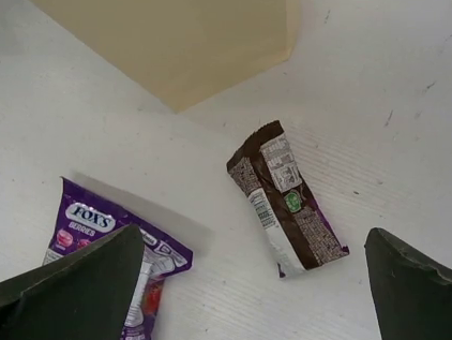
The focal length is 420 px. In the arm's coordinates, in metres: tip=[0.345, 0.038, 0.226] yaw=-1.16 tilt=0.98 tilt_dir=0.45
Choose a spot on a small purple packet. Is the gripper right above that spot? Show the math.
Small purple packet: pixel (89, 216)
Going straight down, the gripper lands at: (278, 233)
Error right in the picture: about -0.161 m
Error up in the picture: about 0.013 m
Picture right, in the arm's axes = (cos(yaw), sin(yaw)) = (cos(-1.16), sin(-1.16)) = (0.399, -0.917)
Picture up, in the arm's axes = (-sin(yaw), cos(yaw)) = (0.917, 0.399)
Move = error right * picture right + error up * picture up = -0.161 * (0.399, -0.917) + 0.013 * (0.917, 0.399) = (-0.052, 0.153) m
Goal = tip + move = (0.345, 0.038) + (-0.052, 0.153) = (0.293, 0.191) m
Distance to move = sqrt((-0.052)^2 + 0.153^2) = 0.162 m
Lined up (within 0.02 m)? 0.162 >= 0.02, so no
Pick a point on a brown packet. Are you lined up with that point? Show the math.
Brown packet: pixel (262, 167)
Going straight down, the gripper lands at: (278, 233)
Error right in the picture: about -0.013 m
Error up in the picture: about 0.051 m
Picture right, in the arm's axes = (cos(yaw), sin(yaw)) = (cos(-1.16), sin(-1.16)) = (0.399, -0.917)
Picture up, in the arm's axes = (-sin(yaw), cos(yaw)) = (0.917, 0.399)
Move = error right * picture right + error up * picture up = -0.013 * (0.399, -0.917) + 0.051 * (0.917, 0.399) = (0.042, 0.032) m
Goal = tip + move = (0.345, 0.038) + (0.042, 0.032) = (0.387, 0.070) m
Distance to move = sqrt(0.042^2 + 0.032^2) = 0.053 m
Lined up (within 0.02 m)? 0.053 >= 0.02, so no
